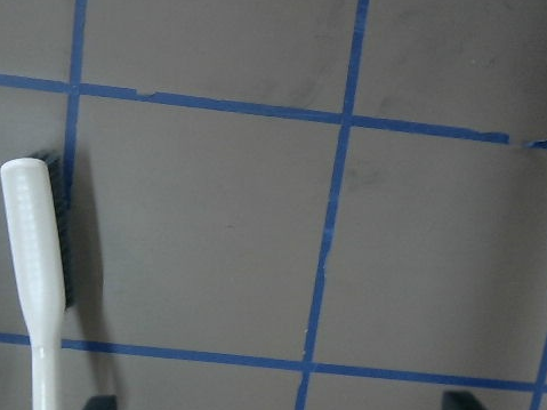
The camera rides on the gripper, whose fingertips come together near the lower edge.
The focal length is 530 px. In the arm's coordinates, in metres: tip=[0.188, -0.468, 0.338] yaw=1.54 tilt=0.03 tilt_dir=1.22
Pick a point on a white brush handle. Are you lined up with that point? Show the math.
White brush handle: at (25, 179)
Going straight down, the gripper lands at: (243, 239)
Error right in the image ~ -0.173 m
Error up in the image ~ 0.061 m
Image right, in the arm's axes = (cos(yaw), sin(yaw)) = (cos(1.54), sin(1.54)) = (0.031, 1.000)
Image up, in the arm's axes = (-sin(yaw), cos(yaw)) = (-1.000, 0.031)
Move = error right * image right + error up * image up = -0.173 * (0.031, 1.000) + 0.061 * (-1.000, 0.031) = (-0.066, -0.171) m
Target = tip + move = (0.188, -0.468) + (-0.066, -0.171) = (0.122, -0.639) m
Length of the move = sqrt((-0.066)**2 + (-0.171)**2) = 0.183 m
Lined up (within 0.02 m)? 0.183 >= 0.02, so no
